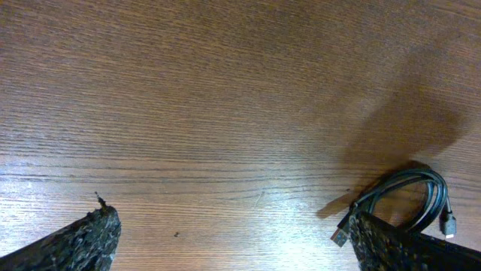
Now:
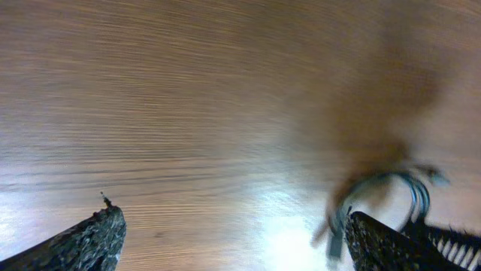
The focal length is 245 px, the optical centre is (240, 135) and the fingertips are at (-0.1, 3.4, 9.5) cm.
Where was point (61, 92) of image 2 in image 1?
[96, 90]
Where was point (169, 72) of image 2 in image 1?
[200, 76]
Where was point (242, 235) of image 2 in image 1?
[257, 240]
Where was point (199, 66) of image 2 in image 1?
[229, 71]
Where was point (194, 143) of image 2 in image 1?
[218, 146]
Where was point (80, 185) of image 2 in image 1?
[105, 180]
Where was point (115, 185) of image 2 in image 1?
[139, 182]
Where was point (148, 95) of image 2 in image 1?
[178, 97]
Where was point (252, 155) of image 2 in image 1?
[274, 161]
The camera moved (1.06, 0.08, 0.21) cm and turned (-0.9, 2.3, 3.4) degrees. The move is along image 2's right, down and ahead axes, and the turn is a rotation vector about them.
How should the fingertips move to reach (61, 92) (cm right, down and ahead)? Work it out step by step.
Match in image 1: (96, 90)
Lens distortion: small, but the point shifts too little to triangulate reliably
Depth ~ 14.7 cm
Right of the camera ~ -10.9 cm
Down from the camera ~ -2.6 cm
Offset = (right, down, depth) - fingertips = (-10.9, -2.6, 14.7) - (-0.1, 3.4, 9.5) = (-10.8, -6.0, 5.2) cm
Is that point where the fingertips would close? no
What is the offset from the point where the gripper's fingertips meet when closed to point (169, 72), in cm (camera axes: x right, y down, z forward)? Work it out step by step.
Match in image 1: (200, 76)
Lens distortion: small
Corrected for the turn = (200, 76) rotated by (0.9, -2.3, -3.4) degrees = (186, 74)
Shift in x = 186 - 169 = 17 px
Pixels from centre = 186 - 240 = -54 px
Depth = (focal length * move right - pixels from centre * move ahead) / shift = (245 * 1.06 - (-54) * 0.21) / 17 = (259.7 - (-11.34)) / 17 = 271.04 / 17 = 15.9 cm
Right of the camera = (x - centre x) * depth / focal length = (169 - 240) * 15.9 / 245 = -4.6 cm
Down from the camera = (y - centre y) * depth / focal length = (72 - 135) * 15.9 / 245 = -4.1 cm
Offset = (right, down, depth) - fingertips = (-4.6, -4.1, 15.9) - (-0.1, 3.4, 9.5) = (-4.5, -7.5, 6.4) cm
Is that point where the fingertips would close? no
